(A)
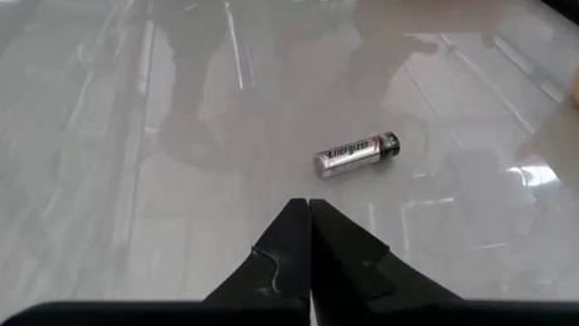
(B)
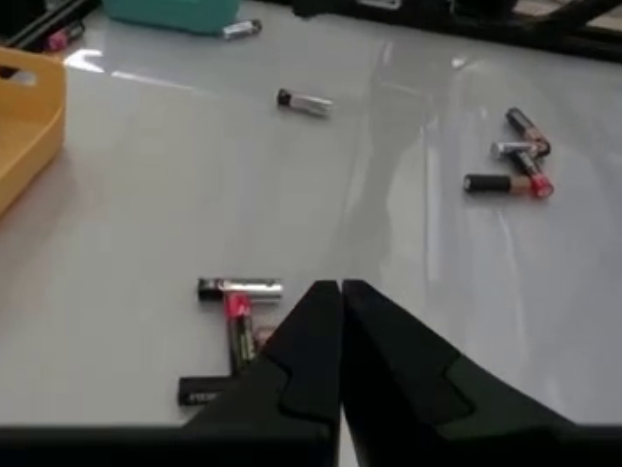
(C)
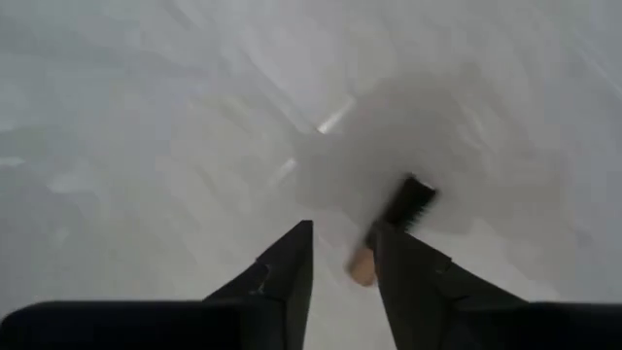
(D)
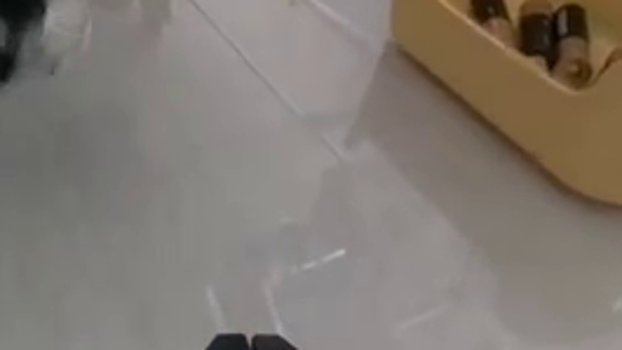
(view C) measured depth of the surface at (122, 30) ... 150mm
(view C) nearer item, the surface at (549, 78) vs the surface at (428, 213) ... the surface at (549, 78)
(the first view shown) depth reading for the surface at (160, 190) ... 208mm
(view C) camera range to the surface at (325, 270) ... 146mm
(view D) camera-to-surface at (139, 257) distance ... 229mm
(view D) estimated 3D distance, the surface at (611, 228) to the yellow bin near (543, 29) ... 104mm
